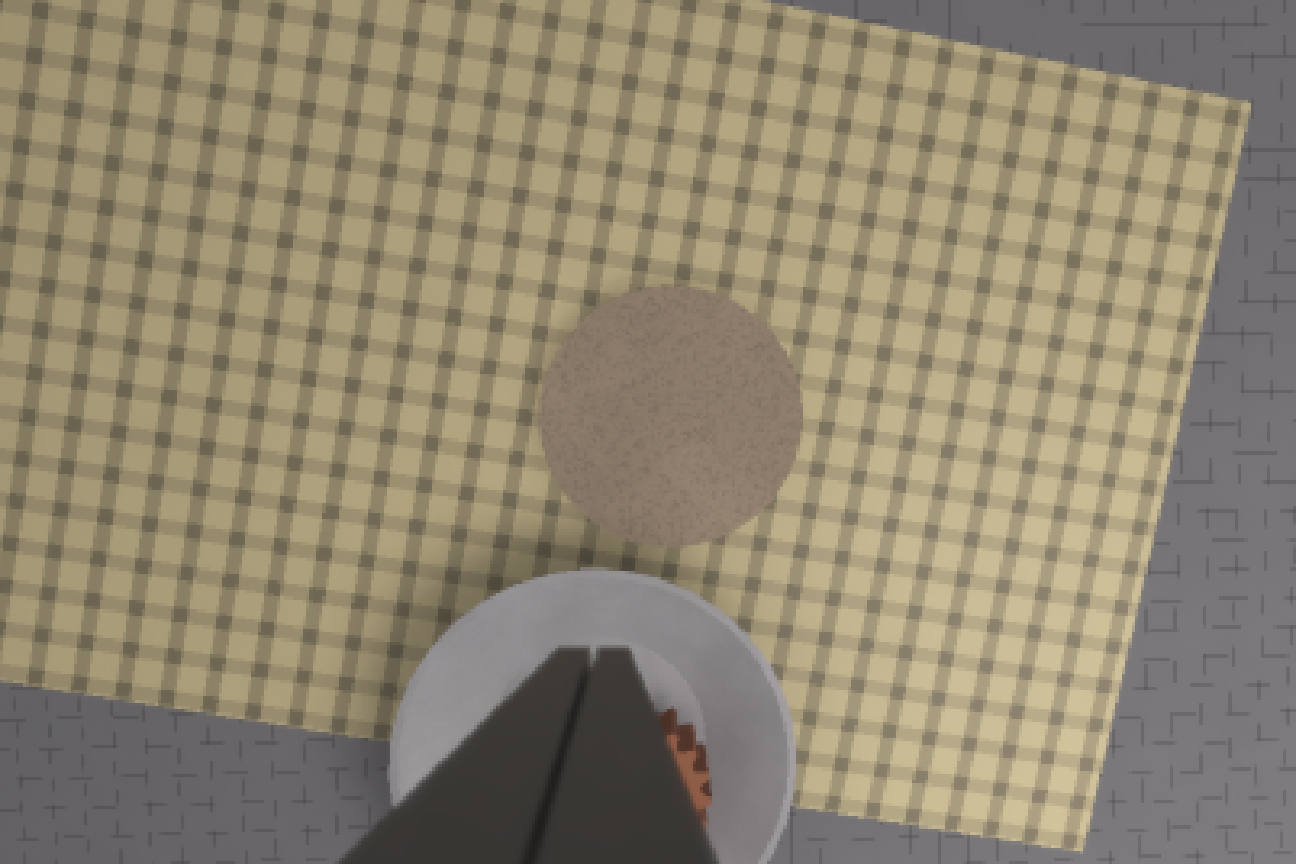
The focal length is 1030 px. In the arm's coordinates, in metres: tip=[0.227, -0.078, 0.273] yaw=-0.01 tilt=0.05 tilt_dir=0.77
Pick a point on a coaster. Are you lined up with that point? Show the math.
Coaster: pixel (672, 417)
Going straight down, the gripper lands at: (633, 395)
Error right in the image ~ 0.015 m
Error up in the image ~ -0.008 m
Image right, in the arm's axes = (cos(yaw), sin(yaw)) = (cos(-0.01), sin(-0.01)) = (1.000, -0.010)
Image up, in the arm's axes = (-sin(yaw), cos(yaw)) = (0.010, 1.000)
Move = error right * image right + error up * image up = 0.015 * (1.000, -0.010) + (-0.008) * (0.010, 1.000) = (0.015, -0.008) m
Goal = tip + move = (0.227, -0.078) + (0.015, -0.008) = (0.242, -0.086) m
Length of the move = sqrt(0.015**2 + (-0.008)**2) = 0.017 m
Lined up (within 0.02 m)? 0.017 < 0.02, so yes
